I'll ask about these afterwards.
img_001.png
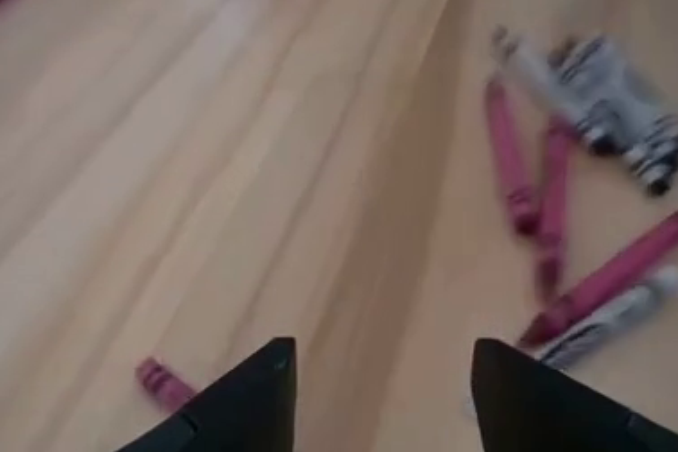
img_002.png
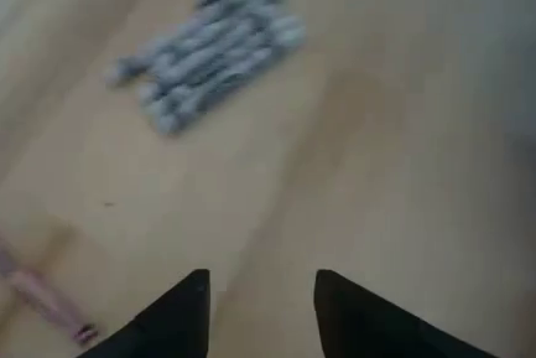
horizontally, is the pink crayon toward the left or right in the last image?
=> left
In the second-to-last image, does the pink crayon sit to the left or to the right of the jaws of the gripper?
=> right
